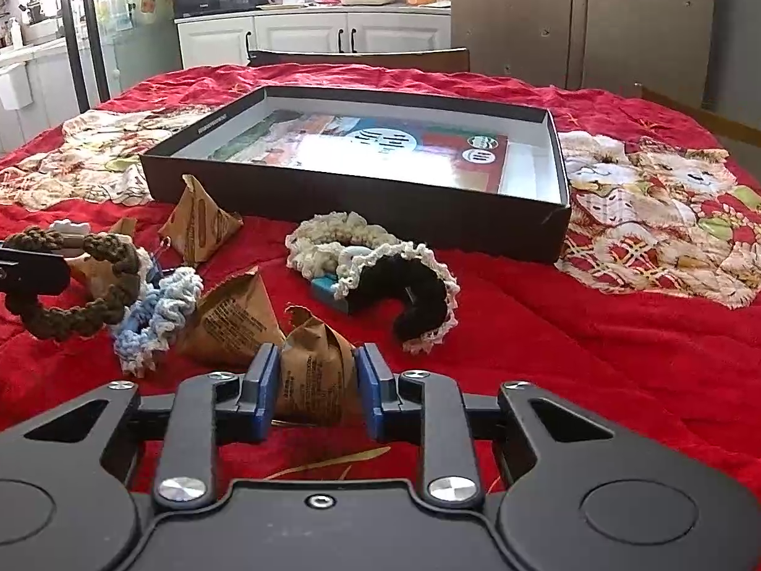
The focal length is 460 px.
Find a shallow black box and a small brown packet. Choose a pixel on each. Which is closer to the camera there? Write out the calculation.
Shallow black box: at (526, 229), depth ≈ 25.5 cm
Small brown packet: at (196, 229), depth ≈ 28.2 cm
Depths: 25.5 < 28.2
Closer to the camera: shallow black box
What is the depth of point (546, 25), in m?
1.194
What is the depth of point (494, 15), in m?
1.244
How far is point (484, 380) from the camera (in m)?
0.192
